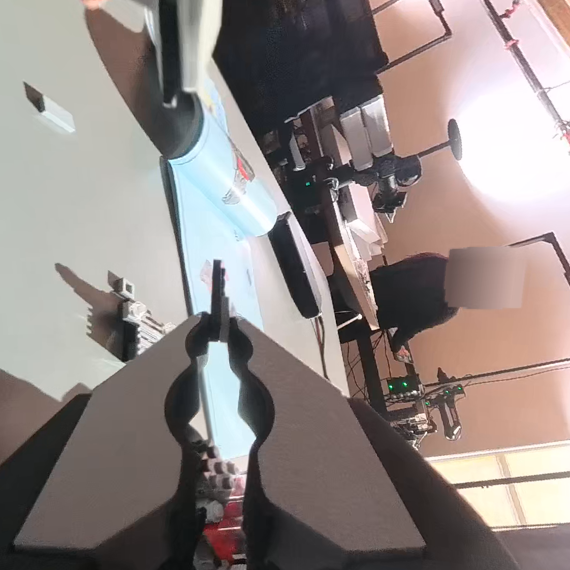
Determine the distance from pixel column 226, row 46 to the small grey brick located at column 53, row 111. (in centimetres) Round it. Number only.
125
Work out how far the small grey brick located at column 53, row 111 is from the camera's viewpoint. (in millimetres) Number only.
180
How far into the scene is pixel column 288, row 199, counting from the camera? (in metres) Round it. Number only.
1.45
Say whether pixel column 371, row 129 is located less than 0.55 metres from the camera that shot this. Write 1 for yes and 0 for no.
0
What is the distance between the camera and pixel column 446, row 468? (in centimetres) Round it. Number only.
357
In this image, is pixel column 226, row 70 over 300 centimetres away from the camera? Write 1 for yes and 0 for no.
0
